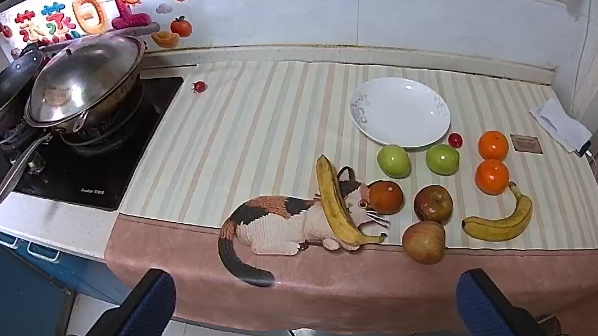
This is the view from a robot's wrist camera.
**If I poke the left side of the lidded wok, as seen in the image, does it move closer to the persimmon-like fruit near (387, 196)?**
yes

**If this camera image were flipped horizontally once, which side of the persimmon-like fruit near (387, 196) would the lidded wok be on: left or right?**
right

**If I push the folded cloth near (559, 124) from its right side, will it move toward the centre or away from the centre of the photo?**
toward the centre

